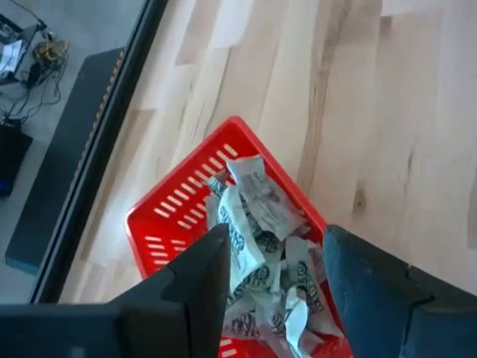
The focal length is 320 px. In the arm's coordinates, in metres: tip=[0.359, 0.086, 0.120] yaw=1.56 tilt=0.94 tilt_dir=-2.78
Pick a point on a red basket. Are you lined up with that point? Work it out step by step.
Red basket: at (167, 217)
Where the gripper would land, going straight down: (347, 290)
Gap right in the picture ≈ -0.120 m
Gap up in the picture ≈ 0.058 m
Picture right, in the arm's axes = (cos(yaw), sin(yaw)) = (cos(1.56), sin(1.56)) = (0.011, 1.000)
Picture up, in the arm's axes = (-sin(yaw), cos(yaw)) = (-1.000, 0.011)
Move = gap right * picture right + gap up * picture up = -0.120 * (0.011, 1.000) + 0.058 * (-1.000, 0.011) = (-0.059, -0.119) m
New position = tip + move = (0.359, 0.086) + (-0.059, -0.119) = (0.300, -0.033) m
Length of the move = sqrt((-0.059)^2 + (-0.119)^2) = 0.133 m
Lined up (within 0.02 m)? 0.133 >= 0.02, so no
